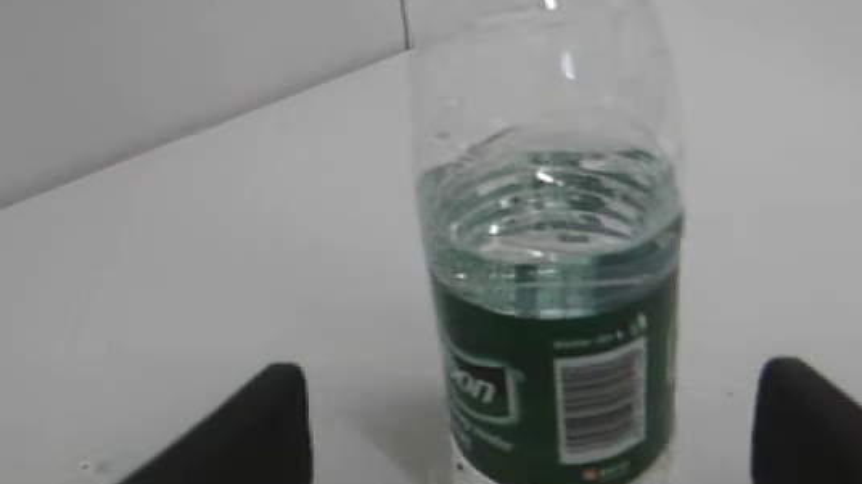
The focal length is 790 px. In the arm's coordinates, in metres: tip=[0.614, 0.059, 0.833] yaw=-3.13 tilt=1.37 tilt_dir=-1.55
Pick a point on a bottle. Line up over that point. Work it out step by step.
Bottle: at (552, 311)
Going straight down, the gripper lands: below the picture
Gap right in the picture ≈ 0.003 m
Gap up in the picture ≈ 0.037 m
Picture right, in the arm's axes = (cos(yaw), sin(yaw)) = (cos(-3.13), sin(-3.13)) = (-1.000, -0.012)
Picture up, in the arm's axes = (-sin(yaw), cos(yaw)) = (0.012, -1.000)
Move = gap right · picture right + gap up · picture up = 0.003 · (-1.000, -0.012) + 0.037 · (0.012, -1.000) = (-0.003, -0.037) m
New position = tip + move = (0.614, 0.059) + (-0.003, -0.037) = (0.611, 0.022) m
Length of the move = √((-0.003)² + (-0.037)²) = 0.037 m
Lined up to begin with (within 0.02 m)? 0.037 ≥ 0.02, so no
